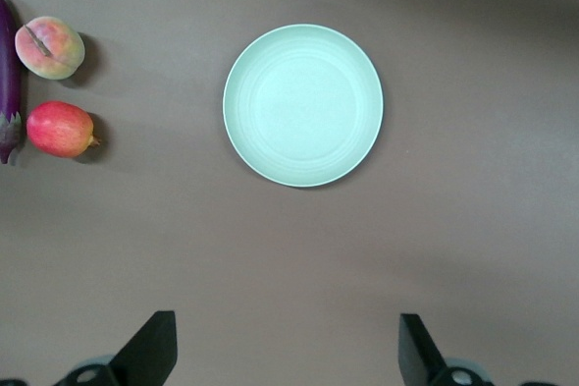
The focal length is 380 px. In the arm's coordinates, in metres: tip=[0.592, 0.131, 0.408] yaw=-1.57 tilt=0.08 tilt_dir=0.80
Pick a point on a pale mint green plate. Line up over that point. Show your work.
Pale mint green plate: pixel (304, 100)
Spot straight below the gripper: (323, 207)
Gap right in the image ~ -0.026 m
Gap up in the image ~ 0.157 m
Image right, in the arm's axes = (cos(yaw), sin(yaw)) = (cos(-1.57), sin(-1.57)) = (0.001, -1.000)
Image up, in the arm's axes = (-sin(yaw), cos(yaw)) = (1.000, 0.001)
Move = gap right * image right + gap up * image up = -0.026 * (0.001, -1.000) + 0.157 * (1.000, 0.001) = (0.157, 0.026) m
Goal = tip + move = (0.592, 0.131) + (0.157, 0.026) = (0.749, 0.157) m
Distance to move = sqrt(0.157**2 + 0.026**2) = 0.159 m
Lined up to begin with (within 0.02 m)? 0.159 >= 0.02, so no
